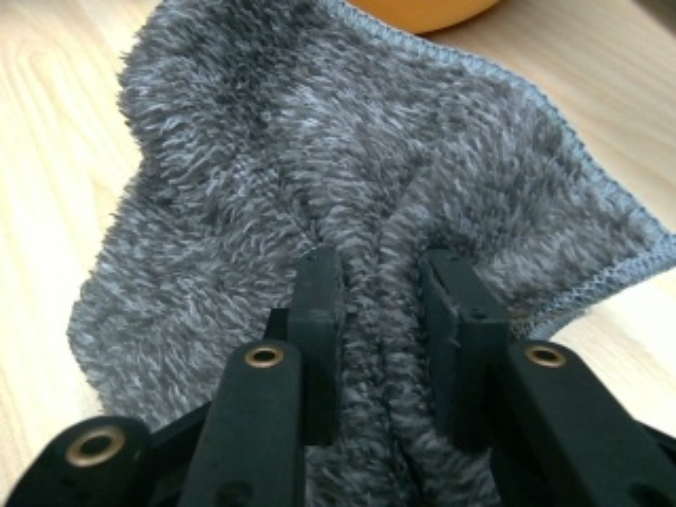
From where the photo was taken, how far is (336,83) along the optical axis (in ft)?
0.448

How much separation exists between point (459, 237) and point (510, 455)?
0.165ft

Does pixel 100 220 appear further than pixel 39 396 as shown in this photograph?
Yes

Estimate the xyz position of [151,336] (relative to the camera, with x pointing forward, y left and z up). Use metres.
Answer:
(0.113, 0.046, -0.020)

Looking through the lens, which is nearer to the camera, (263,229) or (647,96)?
(263,229)

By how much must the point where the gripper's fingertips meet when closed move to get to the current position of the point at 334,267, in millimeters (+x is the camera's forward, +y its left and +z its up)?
(-19, 10, 4)

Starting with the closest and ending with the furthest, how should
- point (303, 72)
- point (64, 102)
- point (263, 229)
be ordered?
point (263, 229) → point (303, 72) → point (64, 102)

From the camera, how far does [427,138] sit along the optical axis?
0.391 ft

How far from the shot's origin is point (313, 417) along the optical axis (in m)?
0.076

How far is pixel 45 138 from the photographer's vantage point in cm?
20.9

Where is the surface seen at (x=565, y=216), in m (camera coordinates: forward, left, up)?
(0.100, -0.050, 0.008)

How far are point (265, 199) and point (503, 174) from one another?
60 mm

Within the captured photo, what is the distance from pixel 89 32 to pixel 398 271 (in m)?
0.241

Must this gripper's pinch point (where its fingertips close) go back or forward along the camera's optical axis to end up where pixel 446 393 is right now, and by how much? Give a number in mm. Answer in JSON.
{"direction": "back", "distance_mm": 34}

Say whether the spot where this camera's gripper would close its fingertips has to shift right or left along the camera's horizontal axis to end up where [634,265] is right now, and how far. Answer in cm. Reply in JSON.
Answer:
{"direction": "right", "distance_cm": 5.1}

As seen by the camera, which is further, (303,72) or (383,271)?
(303,72)

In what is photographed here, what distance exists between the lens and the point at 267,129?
13.5cm

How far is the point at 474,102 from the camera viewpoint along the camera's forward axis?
0.117m

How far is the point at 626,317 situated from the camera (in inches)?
6.05

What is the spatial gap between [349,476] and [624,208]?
0.078 meters

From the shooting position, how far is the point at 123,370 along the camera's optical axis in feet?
0.358

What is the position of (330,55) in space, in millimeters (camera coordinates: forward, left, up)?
(139, 2, 60)

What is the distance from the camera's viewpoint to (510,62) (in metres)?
0.217

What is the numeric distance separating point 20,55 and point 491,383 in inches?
11.05

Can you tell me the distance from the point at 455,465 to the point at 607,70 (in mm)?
206

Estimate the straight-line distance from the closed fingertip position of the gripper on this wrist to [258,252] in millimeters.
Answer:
30

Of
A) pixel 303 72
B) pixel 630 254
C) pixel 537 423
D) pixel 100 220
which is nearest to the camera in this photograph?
pixel 537 423
